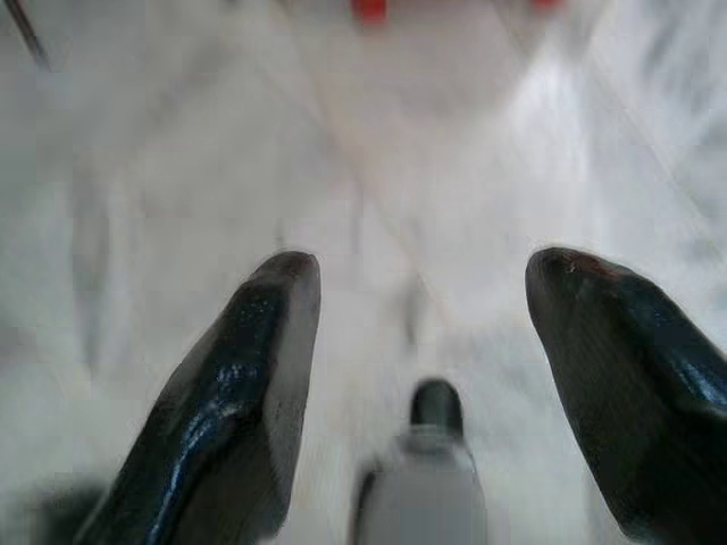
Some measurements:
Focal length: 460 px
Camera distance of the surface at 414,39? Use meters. 0.843 m.
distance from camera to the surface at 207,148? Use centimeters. 84.3 cm.
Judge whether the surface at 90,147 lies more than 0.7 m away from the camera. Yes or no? Yes.
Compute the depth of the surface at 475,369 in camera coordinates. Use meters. 0.616 m.
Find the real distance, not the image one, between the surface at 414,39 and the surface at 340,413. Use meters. 0.668 m.
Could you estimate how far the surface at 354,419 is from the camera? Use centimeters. 61.6 cm.
